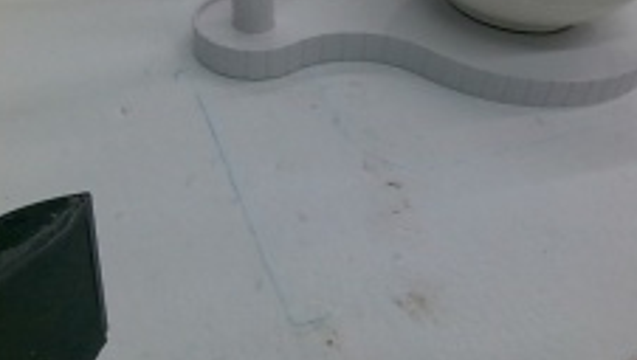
[request] Camera distance of the point at (387, 35)?
[reply] around 29.8 centimetres
[request] depth of the point at (105, 164)
[reply] around 24.7 centimetres
[request] How much distance separates the camera from the point at (384, 240)?
[reply] around 22.9 centimetres
[request] Taking the point at (401, 341) as the reference, how far behind it is the point at (243, 220) in depth?
[reply] around 3.1 centimetres
[request] Estimate, in the real 3D scene, the distance from the point at (319, 161) to the point at (401, 341).
[reply] around 8.7 centimetres
[request] Quick one: depth of the point at (319, 161)?
[reply] around 25.6 centimetres
[request] What's the camera depth reading for the point at (212, 338)?
[reply] around 19.7 centimetres
[request] I'd like to know the distance between the point at (212, 338) and the point at (387, 35).
[reply] around 17.2 centimetres
